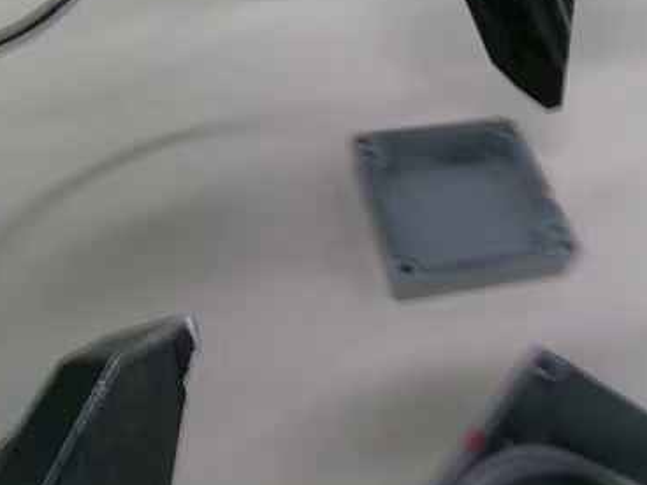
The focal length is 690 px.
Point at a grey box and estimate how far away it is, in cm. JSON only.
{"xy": [468, 215], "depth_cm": 27.2}
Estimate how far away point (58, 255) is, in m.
0.251
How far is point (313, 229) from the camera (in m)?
0.267
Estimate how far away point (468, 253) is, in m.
0.261
